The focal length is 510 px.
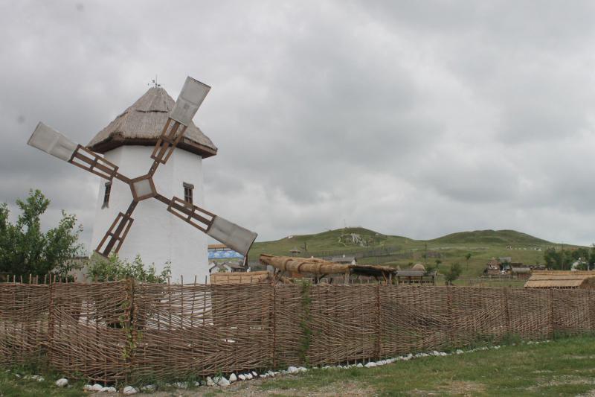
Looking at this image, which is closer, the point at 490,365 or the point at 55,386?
the point at 55,386

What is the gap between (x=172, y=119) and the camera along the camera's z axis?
12.1 metres

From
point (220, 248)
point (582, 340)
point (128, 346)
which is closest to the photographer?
point (128, 346)

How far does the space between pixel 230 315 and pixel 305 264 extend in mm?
6705

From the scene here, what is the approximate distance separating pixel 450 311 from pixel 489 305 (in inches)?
70.9

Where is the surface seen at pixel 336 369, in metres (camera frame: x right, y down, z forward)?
(0.73, 3.18, 9.55)

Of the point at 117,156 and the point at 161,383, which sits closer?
the point at 161,383

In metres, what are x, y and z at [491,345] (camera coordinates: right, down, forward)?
(5.02, 3.79, 13.25)

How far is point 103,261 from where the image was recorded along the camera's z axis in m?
11.2

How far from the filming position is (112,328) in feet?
25.7

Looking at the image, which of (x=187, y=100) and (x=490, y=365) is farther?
(x=187, y=100)

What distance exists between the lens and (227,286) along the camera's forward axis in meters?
8.75

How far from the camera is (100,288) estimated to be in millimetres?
8102

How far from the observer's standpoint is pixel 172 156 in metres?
12.8

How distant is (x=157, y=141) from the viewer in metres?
12.6

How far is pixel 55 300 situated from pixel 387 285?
21.3 ft

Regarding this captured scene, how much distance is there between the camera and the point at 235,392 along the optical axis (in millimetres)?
7684

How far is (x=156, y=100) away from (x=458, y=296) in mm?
9364

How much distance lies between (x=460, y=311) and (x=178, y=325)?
7.43m

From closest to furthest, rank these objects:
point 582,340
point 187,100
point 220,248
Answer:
point 187,100, point 582,340, point 220,248

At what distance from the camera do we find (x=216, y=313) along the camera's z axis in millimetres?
8523

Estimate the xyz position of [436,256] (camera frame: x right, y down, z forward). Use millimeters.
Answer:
(20697, 8610, 75938)

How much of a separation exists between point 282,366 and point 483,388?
3.39 meters
